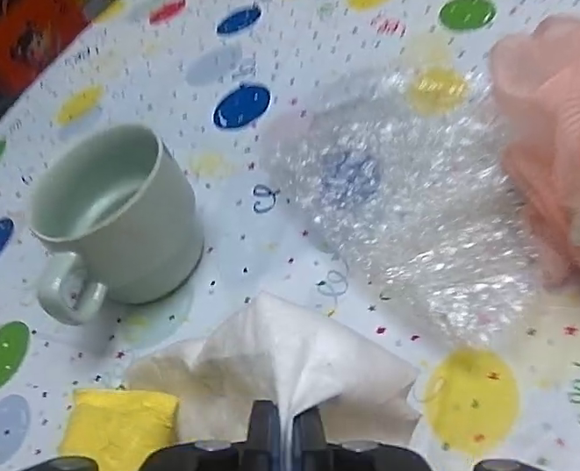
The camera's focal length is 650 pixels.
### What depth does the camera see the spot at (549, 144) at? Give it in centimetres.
25.9 cm.

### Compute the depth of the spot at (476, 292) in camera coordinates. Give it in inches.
12.1 in.

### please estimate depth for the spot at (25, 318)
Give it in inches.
15.9 in.

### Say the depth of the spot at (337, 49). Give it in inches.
19.0 in.

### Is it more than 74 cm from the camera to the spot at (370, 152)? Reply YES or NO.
NO.

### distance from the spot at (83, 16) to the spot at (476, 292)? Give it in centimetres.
249.4 cm.

